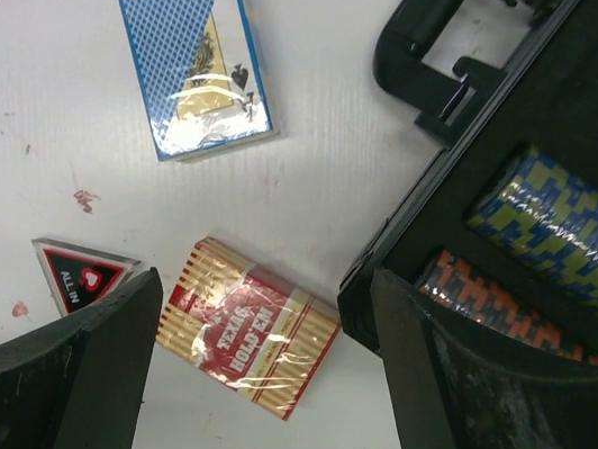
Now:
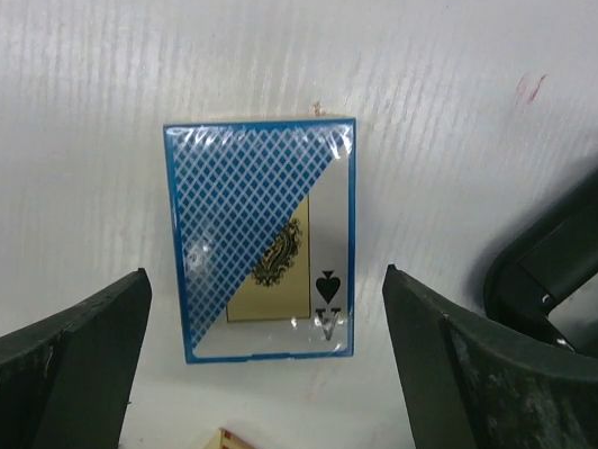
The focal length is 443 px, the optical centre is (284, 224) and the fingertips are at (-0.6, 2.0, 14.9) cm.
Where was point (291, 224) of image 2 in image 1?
[205, 36]
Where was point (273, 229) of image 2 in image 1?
[194, 43]
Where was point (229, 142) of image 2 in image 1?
out of view
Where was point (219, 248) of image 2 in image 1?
[163, 66]
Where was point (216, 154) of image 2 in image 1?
[149, 2]
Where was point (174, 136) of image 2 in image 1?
out of view
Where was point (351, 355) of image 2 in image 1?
[271, 129]
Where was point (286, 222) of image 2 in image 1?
[202, 36]
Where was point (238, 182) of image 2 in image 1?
[166, 16]
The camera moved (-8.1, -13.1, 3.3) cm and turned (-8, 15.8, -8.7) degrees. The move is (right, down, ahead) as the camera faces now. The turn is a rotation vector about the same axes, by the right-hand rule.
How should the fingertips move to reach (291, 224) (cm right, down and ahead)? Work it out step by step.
Match in image 1: (205, 36)
Lens distortion: small
Without the rotation = (205, 36) rotated by (8, -15.8, 8.7) degrees = (98, -86)
Shift in y = -86 - 224 = -310 px
Pixels from centre = -86 - 224 = -310 px
Depth = (focal length * move down - pixels from centre * move ahead) / shift = (443 * (-13.1) - (-310) * 3.3) / (-310) = (-5803.3 - (-1023)) / (-310) = -4780.3 / (-310) = 15.4 cm
Right of the camera = (x - centre x) * depth / focal length = (291 - 284) * 15.4 / 443 = 0.2 cm
Down from the camera = (y - centre y) * depth / focal length = (224 - 224) * 15.4 / 443 = 0.0 cm
From the fingertips = (right, down, depth) - fingertips = (0.2, 0.0, 15.4) - (-0.6, 2.0, 14.9) = (0.8, -2.0, 0.5) cm
Between the fingers? no
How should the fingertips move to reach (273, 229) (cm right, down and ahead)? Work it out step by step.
Match in image 1: (194, 43)
Lens distortion: small
Without the rotation = (194, 43) rotated by (8, -15.8, 8.7) degrees = (83, -81)
Shift in y = -81 - 229 = -310 px
Pixels from centre = -81 - 224 = -305 px
Depth = (focal length * move down - pixels from centre * move ahead) / shift = (443 * (-13.1) - (-305) * 3.3) / (-310) = (-5803.3 - (-1006.5)) / (-310) = -4796.8 / (-310) = 15.5 cm
Right of the camera = (x - centre x) * depth / focal length = (273 - 284) * 15.5 / 443 = -0.4 cm
Down from the camera = (y - centre y) * depth / focal length = (229 - 224) * 15.5 / 443 = 0.2 cm
From the fingertips = (right, down, depth) - fingertips = (-0.4, 0.2, 15.5) - (-0.6, 2.0, 14.9) = (0.2, -1.8, 0.6) cm
Between the fingers? no
